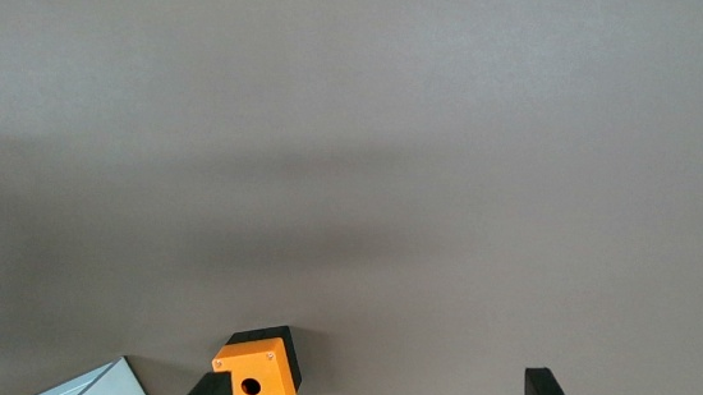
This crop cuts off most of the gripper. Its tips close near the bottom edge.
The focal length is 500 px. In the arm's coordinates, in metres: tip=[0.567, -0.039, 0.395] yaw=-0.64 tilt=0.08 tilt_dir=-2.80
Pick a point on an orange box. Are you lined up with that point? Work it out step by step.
Orange box: pixel (260, 361)
Where the gripper would land: (415, 183)
Gap right in the picture: about -0.170 m
Gap up in the picture: about -0.185 m
Picture right, in the arm's axes = (cos(yaw), sin(yaw)) = (cos(-0.64), sin(-0.64)) = (0.802, -0.597)
Picture up, in the arm's axes = (-sin(yaw), cos(yaw)) = (0.597, 0.802)
Move = gap right * picture right + gap up * picture up = -0.170 * (0.802, -0.597) + (-0.185) * (0.597, 0.802) = (-0.247, -0.047) m
Goal = tip + move = (0.567, -0.039) + (-0.247, -0.047) = (0.320, -0.086) m
Length of the move = sqrt((-0.247)^2 + (-0.047)^2) = 0.251 m
Lined up (within 0.02 m)? 0.251 >= 0.02, so no
